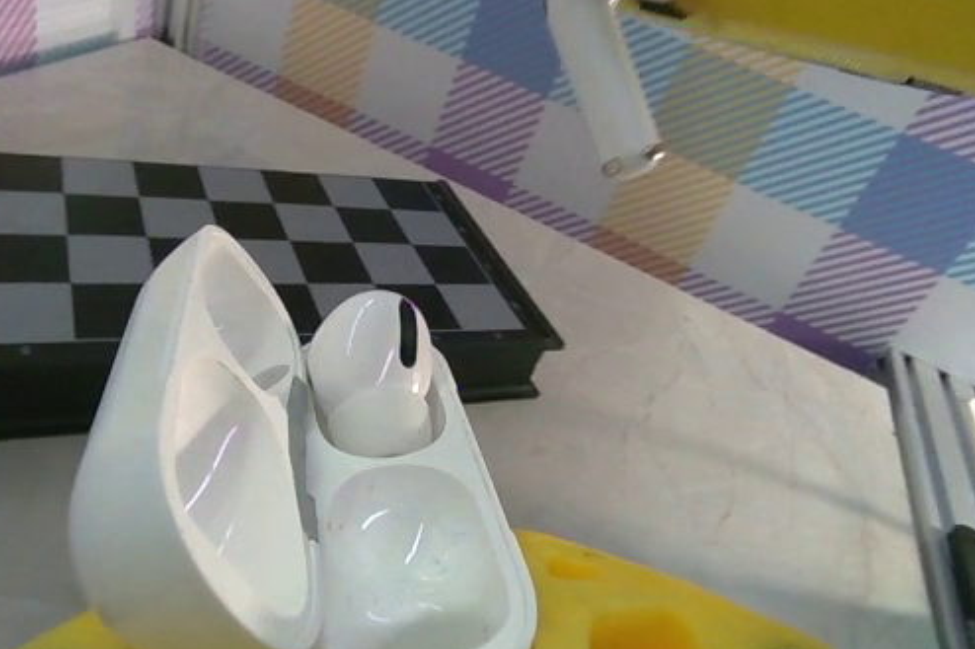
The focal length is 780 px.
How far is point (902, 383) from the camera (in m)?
0.61
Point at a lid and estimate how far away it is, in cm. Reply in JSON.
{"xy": [192, 551], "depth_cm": 5.2}
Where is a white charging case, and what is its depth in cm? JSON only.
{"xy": [241, 545], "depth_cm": 6.0}
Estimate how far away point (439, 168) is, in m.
0.76
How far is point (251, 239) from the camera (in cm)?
44.0
